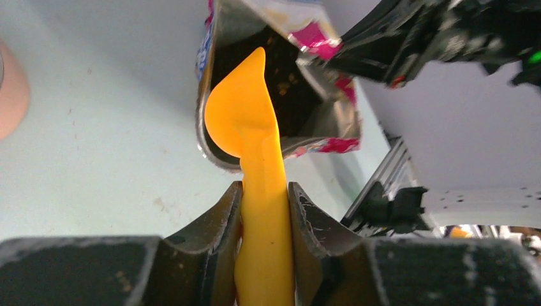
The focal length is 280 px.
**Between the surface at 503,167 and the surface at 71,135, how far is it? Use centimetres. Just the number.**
93.5

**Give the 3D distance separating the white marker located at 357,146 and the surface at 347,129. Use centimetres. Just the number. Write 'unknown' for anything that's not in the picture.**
unknown

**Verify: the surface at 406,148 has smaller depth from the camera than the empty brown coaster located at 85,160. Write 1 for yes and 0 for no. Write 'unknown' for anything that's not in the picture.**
unknown

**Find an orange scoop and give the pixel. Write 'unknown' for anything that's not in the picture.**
245,118

